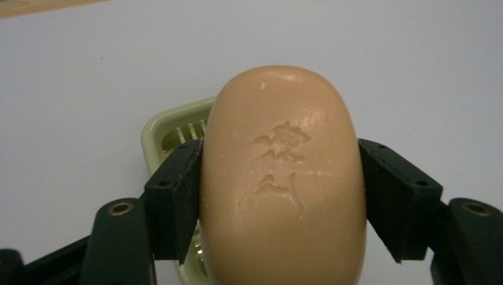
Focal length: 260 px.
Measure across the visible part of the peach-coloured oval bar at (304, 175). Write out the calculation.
Actual size: about 5.2 cm
Edges: (202, 175), (362, 175)
Apparent size = 362 - 202 = 160 px
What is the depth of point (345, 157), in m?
0.082
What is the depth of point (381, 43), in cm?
26.5
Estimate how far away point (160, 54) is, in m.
0.245
